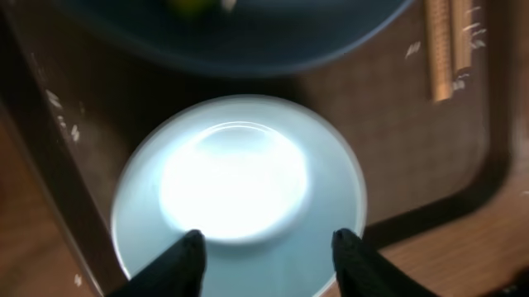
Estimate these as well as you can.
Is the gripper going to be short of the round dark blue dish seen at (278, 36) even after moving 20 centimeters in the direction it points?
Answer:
No
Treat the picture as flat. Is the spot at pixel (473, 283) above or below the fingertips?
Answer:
Below
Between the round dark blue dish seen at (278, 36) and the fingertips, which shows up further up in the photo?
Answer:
The round dark blue dish seen at (278, 36)
